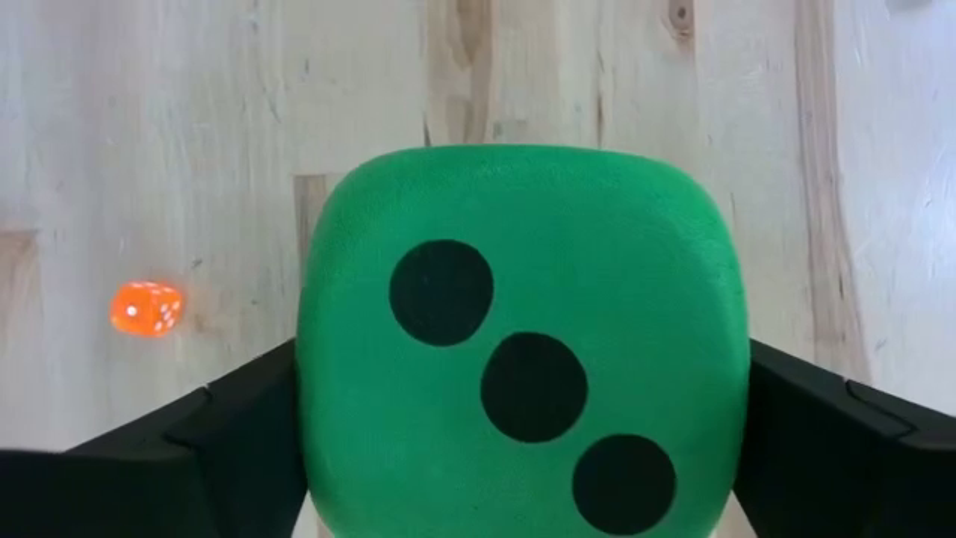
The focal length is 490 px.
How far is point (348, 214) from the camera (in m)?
0.079
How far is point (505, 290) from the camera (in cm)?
7.8
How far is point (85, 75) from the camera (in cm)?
15.7
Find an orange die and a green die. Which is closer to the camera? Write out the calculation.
Orange die: at (147, 301), depth ≈ 14.9 cm
Green die: at (523, 351), depth ≈ 7.8 cm
Depths: 7.8 < 14.9
Closer to the camera: green die
